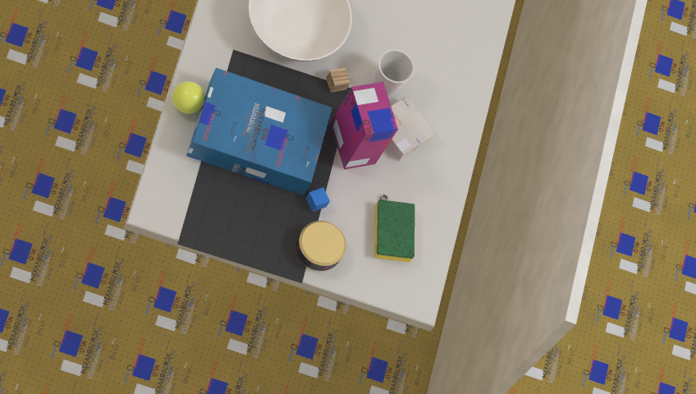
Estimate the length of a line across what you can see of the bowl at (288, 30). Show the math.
Real span ≈ 17.2 cm
Opposite edges: (254, 30), (349, 30)
Span in pixels = 349 - 254 = 95 px
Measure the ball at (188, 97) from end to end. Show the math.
Real span ≈ 5.5 cm
Opposite edges: (172, 97), (203, 97)
Span in pixels = 203 - 172 = 31 px
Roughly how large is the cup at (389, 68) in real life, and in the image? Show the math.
Real span ≈ 6.3 cm
Opposite edges: (379, 60), (406, 82)
Span in pixels = sqrt((406 - 379)^2 + (82 - 60)^2) = 35 px
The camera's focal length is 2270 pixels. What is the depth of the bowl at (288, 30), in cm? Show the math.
Distance from the camera = focal length * real span / span in pixels = 2270 * 17.2 / 95 = 411.0 cm
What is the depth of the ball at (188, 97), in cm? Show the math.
Distance from the camera = focal length * real span / span in pixels = 2270 * 5.5 / 31 = 402.7 cm
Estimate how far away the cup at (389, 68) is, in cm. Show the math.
Distance from the camera = focal length * real span / span in pixels = 2270 * 6.3 / 35 = 408.6 cm
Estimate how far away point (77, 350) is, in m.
4.66
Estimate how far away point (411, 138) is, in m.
4.11
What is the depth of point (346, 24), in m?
4.14
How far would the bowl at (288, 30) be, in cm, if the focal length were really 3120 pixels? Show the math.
Distance from the camera = focal length * real span / span in pixels = 3120 * 17.2 / 95 = 564.9 cm
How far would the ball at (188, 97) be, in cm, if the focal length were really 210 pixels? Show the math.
Distance from the camera = focal length * real span / span in pixels = 210 * 5.5 / 31 = 37.3 cm
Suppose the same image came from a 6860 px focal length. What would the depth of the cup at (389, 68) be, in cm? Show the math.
Distance from the camera = focal length * real span / span in pixels = 6860 * 6.3 / 35 = 1234.8 cm
